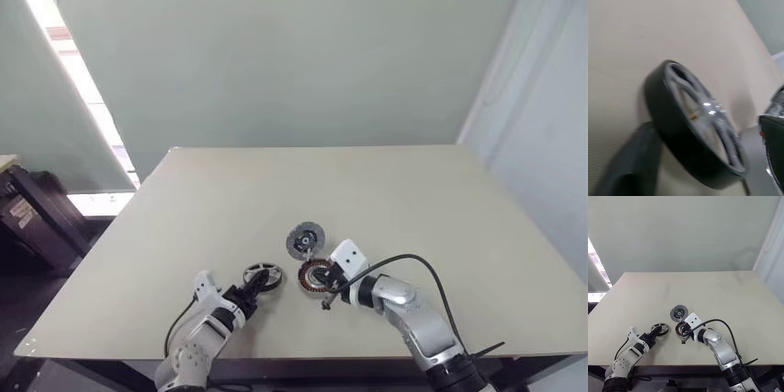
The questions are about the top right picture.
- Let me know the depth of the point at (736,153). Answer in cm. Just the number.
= 14
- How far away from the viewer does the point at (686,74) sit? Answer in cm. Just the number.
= 14
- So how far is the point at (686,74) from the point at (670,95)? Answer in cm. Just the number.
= 5
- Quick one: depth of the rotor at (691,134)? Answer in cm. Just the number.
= 8
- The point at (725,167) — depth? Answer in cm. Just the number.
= 9
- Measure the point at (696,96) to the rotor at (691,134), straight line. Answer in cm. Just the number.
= 7
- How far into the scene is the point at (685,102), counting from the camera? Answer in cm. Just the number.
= 14
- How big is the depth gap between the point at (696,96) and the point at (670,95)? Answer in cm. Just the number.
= 6
